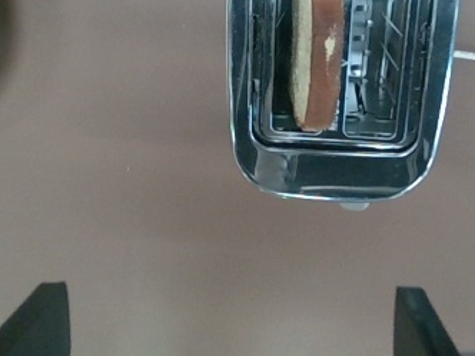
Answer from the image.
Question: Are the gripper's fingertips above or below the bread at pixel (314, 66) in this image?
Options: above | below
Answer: below

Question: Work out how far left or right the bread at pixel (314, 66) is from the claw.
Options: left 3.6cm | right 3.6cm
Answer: right 3.6cm

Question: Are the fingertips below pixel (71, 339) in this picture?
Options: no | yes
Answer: no

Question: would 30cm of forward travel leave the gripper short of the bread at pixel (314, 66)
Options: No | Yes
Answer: No

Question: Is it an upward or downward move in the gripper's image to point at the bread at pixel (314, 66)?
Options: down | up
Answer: up

